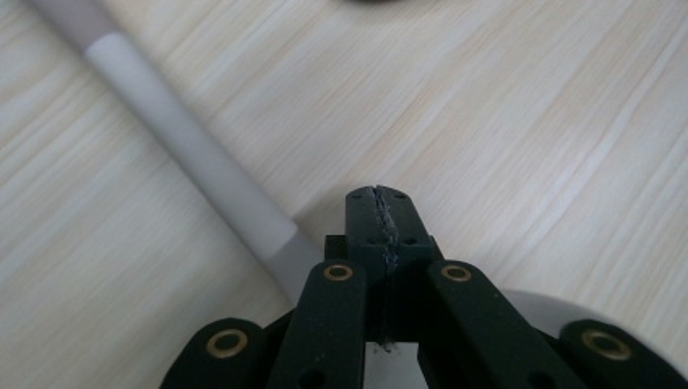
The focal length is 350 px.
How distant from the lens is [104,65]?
11.5 centimetres

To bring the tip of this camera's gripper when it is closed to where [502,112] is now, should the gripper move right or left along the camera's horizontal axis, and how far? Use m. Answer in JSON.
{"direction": "right", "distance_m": 0.049}

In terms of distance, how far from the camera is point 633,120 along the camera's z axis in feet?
0.440

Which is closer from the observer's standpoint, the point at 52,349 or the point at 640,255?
the point at 52,349

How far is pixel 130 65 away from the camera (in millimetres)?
117

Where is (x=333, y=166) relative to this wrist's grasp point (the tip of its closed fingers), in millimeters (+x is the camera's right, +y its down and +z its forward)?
(-13, -17, 6)

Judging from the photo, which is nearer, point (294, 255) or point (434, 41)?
point (294, 255)

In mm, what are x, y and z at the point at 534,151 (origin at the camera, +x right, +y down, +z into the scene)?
(69, -16, 128)

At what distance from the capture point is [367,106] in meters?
0.125

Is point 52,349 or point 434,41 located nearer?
point 52,349

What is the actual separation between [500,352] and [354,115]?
0.091 metres

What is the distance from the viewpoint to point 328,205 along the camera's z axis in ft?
0.385

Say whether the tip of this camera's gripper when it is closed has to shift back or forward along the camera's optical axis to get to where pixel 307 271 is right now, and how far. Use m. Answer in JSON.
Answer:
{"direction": "back", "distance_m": 0.024}

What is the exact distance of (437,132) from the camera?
12.6cm

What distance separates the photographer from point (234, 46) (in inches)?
4.91

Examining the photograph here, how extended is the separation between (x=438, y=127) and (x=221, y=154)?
0.075m

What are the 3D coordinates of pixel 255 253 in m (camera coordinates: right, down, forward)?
(-0.028, 0.018, 0.110)

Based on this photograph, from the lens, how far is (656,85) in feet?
0.453

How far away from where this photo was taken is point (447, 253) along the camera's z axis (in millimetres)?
118

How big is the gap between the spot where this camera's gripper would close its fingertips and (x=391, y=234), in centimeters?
3.2

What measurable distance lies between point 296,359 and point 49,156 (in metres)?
0.113

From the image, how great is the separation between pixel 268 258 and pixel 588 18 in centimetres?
15.5

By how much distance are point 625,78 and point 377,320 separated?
0.456ft

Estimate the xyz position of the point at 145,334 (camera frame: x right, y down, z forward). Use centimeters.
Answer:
(-6.0, 4.2, 10.6)

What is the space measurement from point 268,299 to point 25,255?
7.5 cm
